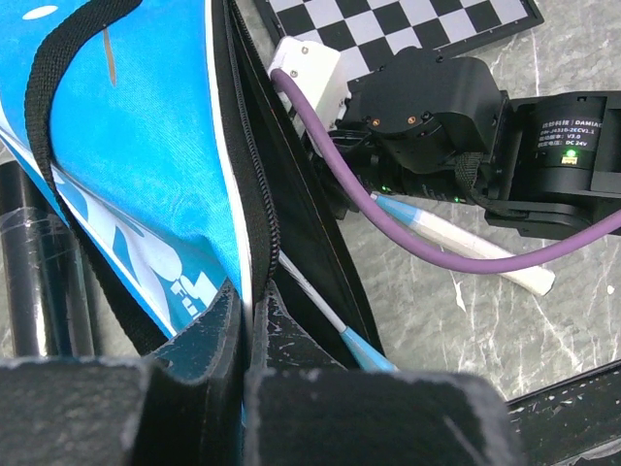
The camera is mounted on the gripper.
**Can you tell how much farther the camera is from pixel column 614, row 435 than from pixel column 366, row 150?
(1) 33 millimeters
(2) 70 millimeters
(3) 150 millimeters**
(3)

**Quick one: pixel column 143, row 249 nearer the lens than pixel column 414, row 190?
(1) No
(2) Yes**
(2)

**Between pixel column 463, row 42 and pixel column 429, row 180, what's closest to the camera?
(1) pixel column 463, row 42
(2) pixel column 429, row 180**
(2)

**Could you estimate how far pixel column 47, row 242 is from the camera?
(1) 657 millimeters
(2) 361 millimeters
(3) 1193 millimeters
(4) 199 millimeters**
(2)

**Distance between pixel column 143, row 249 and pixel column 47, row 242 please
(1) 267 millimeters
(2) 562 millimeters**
(1)

